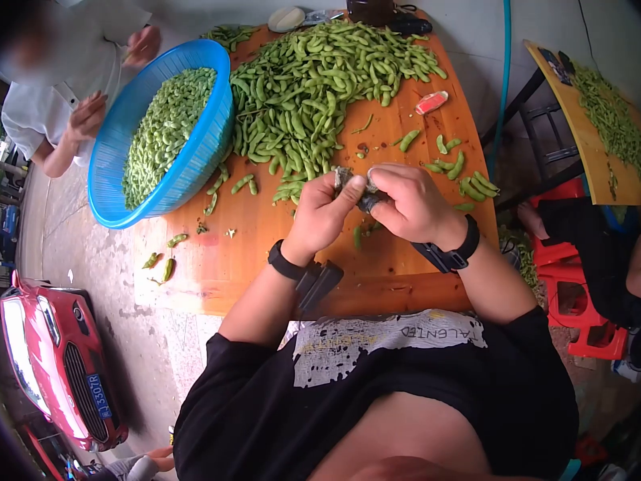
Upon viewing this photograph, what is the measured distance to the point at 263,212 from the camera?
42.9 centimetres

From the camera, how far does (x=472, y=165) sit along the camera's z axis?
363 mm

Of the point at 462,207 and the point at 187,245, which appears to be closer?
the point at 462,207

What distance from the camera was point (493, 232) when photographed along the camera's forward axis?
34.6 cm

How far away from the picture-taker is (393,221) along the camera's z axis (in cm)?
25.6

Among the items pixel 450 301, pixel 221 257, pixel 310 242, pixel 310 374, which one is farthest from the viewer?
pixel 221 257

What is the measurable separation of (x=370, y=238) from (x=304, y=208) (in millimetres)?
148

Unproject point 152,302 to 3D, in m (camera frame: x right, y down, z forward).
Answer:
(-0.394, 0.144, 0.461)

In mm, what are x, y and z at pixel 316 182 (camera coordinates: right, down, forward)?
(-5, -66, 280)

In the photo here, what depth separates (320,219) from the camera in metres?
0.270

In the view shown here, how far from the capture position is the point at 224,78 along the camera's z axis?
309 millimetres

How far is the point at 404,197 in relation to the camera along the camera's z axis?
9.66 inches

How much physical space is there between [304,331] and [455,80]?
22.26 inches

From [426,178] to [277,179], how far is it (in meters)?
0.268

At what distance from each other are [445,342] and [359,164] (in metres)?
0.307

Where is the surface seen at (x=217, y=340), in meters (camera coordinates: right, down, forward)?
(-0.159, 0.151, 0.329)

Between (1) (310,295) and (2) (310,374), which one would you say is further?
(1) (310,295)

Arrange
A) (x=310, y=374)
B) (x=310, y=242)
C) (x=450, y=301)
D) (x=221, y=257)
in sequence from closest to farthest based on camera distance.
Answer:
(x=310, y=374)
(x=310, y=242)
(x=450, y=301)
(x=221, y=257)

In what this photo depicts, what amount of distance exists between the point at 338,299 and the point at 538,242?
1.170 m

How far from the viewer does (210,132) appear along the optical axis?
348 mm

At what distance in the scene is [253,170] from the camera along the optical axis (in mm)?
441

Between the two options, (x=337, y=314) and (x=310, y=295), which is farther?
(x=337, y=314)

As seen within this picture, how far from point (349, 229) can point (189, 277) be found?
33.4cm
